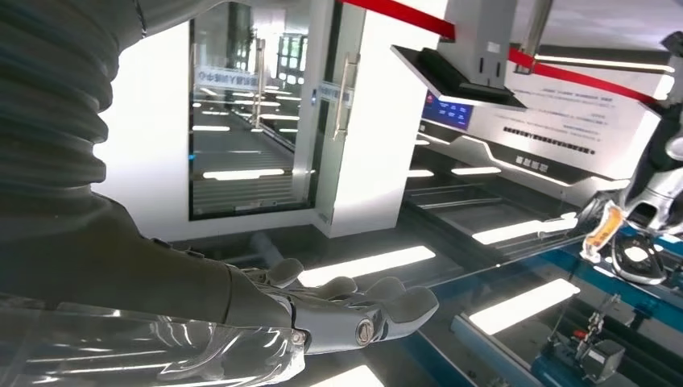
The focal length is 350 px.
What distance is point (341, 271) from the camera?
292.7 centimetres

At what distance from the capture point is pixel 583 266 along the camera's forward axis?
12.957 ft
